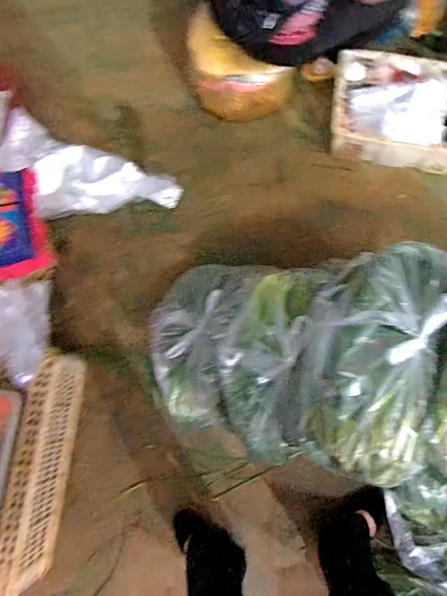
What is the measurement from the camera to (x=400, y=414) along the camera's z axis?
0.657m

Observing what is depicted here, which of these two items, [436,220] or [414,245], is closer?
[414,245]

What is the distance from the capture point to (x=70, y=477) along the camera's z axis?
1.111 meters

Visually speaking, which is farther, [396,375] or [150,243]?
[150,243]

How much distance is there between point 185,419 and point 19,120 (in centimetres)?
107.9

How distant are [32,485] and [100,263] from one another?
2.068 feet

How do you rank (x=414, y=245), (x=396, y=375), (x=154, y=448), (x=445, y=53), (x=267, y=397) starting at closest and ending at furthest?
(x=396, y=375) → (x=414, y=245) → (x=267, y=397) → (x=154, y=448) → (x=445, y=53)

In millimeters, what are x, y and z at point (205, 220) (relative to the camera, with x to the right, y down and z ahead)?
(-56, -257, 1291)

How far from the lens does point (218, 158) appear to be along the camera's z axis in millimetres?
1365

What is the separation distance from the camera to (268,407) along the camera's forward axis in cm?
85.7

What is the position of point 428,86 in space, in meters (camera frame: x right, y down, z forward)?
(0.667, -0.690, 1.233)

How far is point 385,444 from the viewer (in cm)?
65.7

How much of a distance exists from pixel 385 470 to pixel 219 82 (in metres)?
1.179

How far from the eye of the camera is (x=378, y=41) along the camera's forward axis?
1223mm

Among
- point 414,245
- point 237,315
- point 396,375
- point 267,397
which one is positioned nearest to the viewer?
point 396,375

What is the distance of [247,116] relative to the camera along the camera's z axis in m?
1.285

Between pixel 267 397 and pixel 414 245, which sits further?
pixel 267 397

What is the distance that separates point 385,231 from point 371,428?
2.682 feet

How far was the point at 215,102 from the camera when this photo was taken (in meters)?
1.288

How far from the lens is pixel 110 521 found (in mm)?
1059

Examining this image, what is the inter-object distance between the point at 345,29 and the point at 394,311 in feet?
3.336

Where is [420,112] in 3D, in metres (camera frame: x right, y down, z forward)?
(0.637, -0.598, 1.225)

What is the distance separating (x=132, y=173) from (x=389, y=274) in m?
0.942
